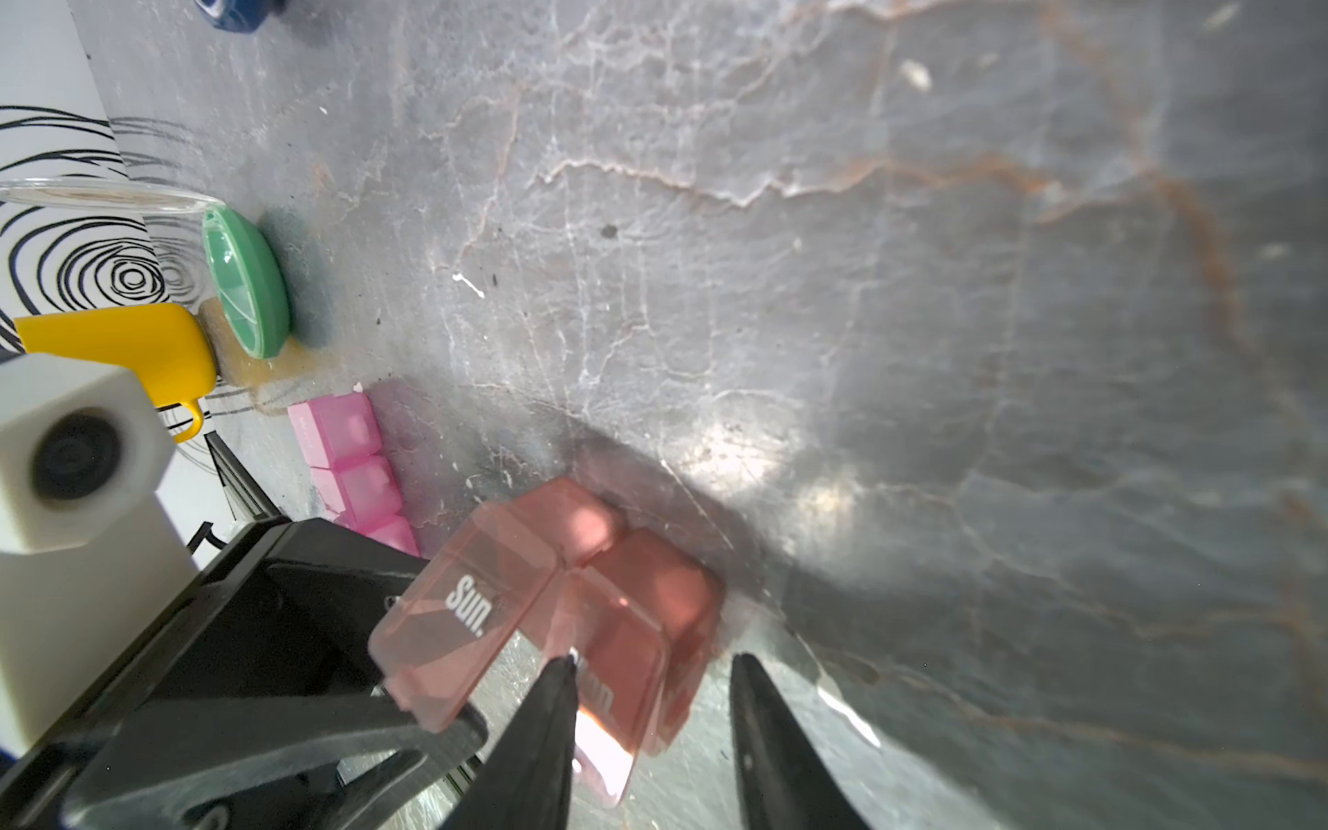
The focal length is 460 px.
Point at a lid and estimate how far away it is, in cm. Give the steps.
Pixel: (436, 644)
Endpoints: (417, 577), (501, 648)
Apparent size = sqrt((501 - 417)^2 + (648 - 577)^2) = 110 px
True size: about 2.5 cm
Depth = focal length * true size / apparent size = 460 * 2.5 / 110 = 10.5 cm
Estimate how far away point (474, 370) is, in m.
0.146
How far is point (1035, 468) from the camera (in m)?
0.062
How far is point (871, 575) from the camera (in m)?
0.081
